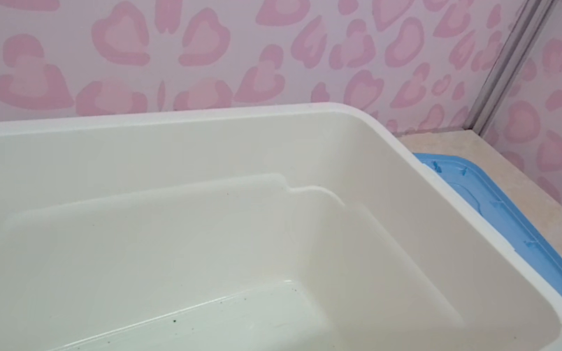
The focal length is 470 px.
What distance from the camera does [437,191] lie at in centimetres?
31.9

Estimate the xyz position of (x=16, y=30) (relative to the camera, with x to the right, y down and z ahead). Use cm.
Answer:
(-24.2, -12.3, 44.7)

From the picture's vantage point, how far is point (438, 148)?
0.76m

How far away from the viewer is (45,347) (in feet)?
1.12

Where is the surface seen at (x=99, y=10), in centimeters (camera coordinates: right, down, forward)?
(-17.5, -14.9, 47.2)

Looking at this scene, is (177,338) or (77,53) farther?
(77,53)

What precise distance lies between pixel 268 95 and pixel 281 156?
0.27 meters

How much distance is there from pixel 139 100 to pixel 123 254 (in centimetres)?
25.2

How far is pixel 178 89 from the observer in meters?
0.56

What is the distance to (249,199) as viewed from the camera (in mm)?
373

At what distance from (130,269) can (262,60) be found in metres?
0.33

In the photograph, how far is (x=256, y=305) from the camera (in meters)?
0.42

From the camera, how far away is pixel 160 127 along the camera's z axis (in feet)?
0.99

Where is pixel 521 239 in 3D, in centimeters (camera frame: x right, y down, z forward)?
(31.7, 8.1, 60.0)

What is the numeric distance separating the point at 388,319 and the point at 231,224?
0.14 metres

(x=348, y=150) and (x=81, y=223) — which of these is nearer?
(x=81, y=223)

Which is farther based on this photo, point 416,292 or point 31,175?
point 416,292

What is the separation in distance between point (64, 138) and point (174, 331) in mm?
179

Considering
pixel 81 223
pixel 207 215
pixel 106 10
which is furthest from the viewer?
pixel 106 10

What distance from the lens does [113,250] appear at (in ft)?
1.08

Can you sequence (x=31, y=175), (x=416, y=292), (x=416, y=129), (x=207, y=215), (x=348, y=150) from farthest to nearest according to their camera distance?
(x=416, y=129) > (x=348, y=150) > (x=207, y=215) > (x=416, y=292) > (x=31, y=175)

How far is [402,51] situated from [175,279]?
0.49 metres

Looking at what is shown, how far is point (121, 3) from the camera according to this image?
0.48 metres
